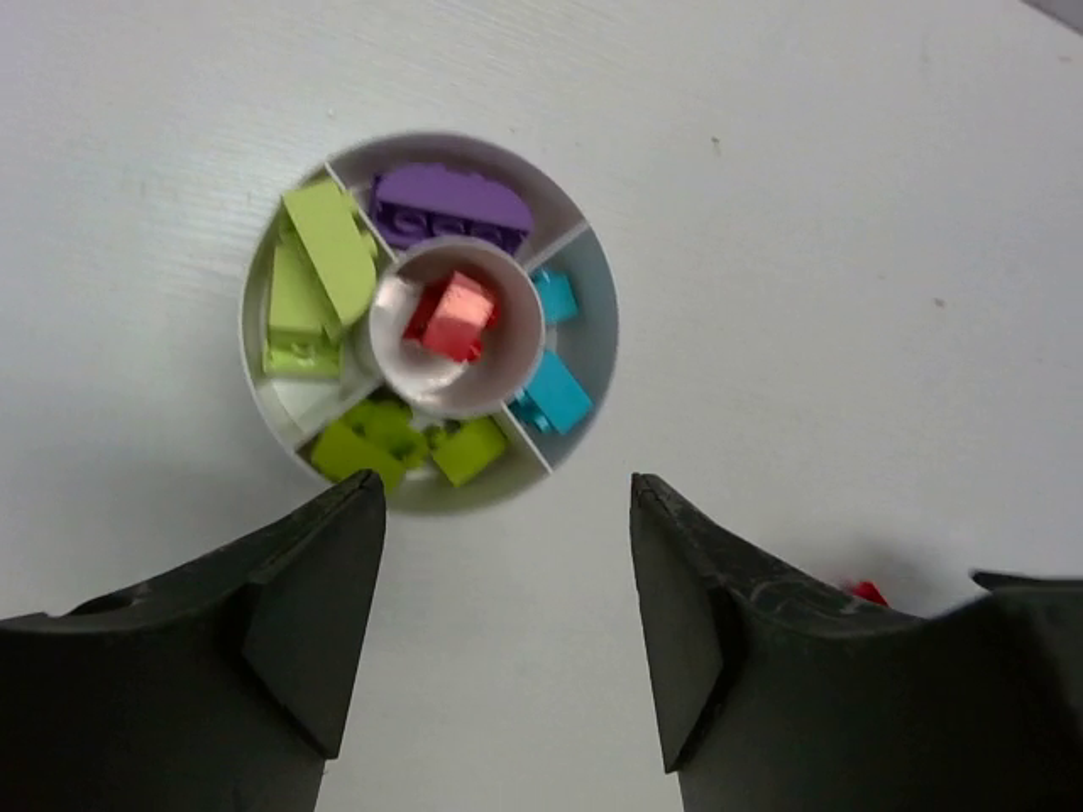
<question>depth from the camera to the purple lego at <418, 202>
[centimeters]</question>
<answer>25.4 cm</answer>
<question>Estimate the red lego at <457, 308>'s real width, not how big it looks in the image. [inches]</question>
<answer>1.0 in</answer>
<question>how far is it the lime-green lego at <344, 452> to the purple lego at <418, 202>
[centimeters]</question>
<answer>9.9 cm</answer>
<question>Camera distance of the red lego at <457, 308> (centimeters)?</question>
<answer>24.3 cm</answer>
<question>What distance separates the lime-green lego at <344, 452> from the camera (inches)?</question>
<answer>9.4 in</answer>
